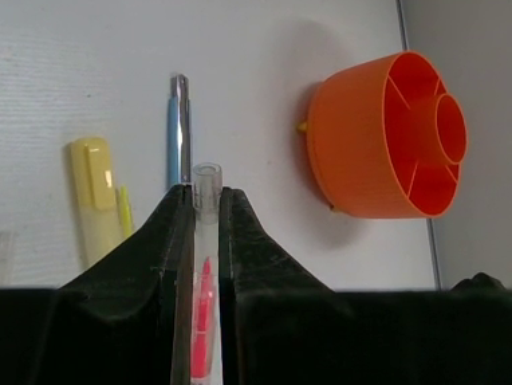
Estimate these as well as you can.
I'm curious how wide the pot at (355, 140) is.
Probably around 14.5 centimetres.

Do you think the yellow marker at (94, 200) or the grey-blue pen at (177, 126) is closer to the camera?
Closer: the yellow marker

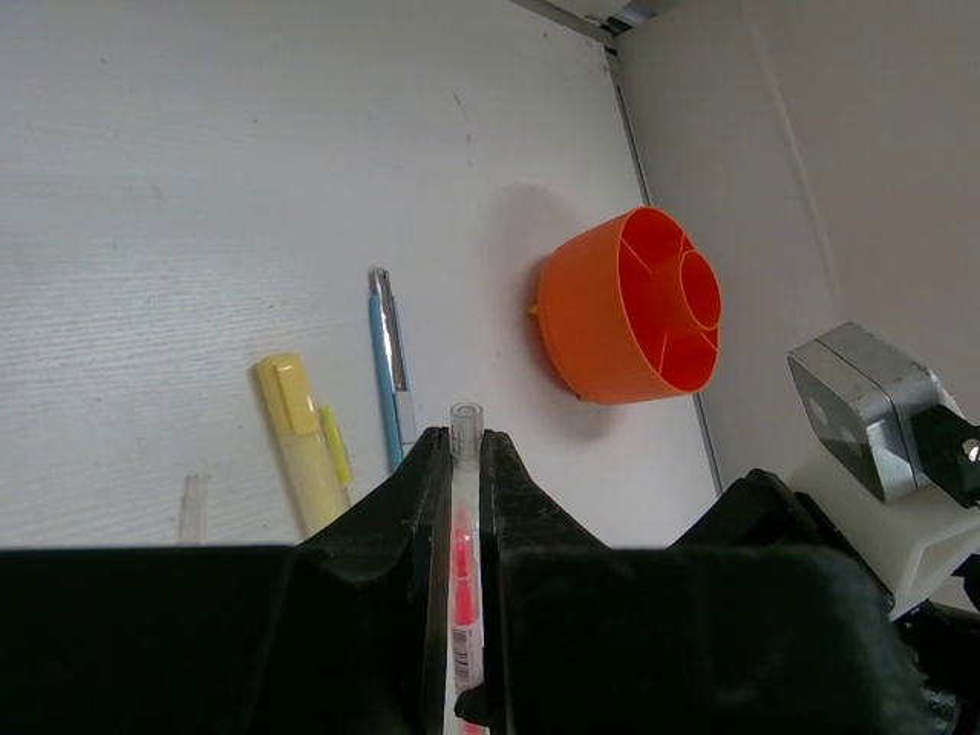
Do you think the pot at (628, 307) or the yellow marker at (299, 460) is closer to the camera?
Closer: the yellow marker

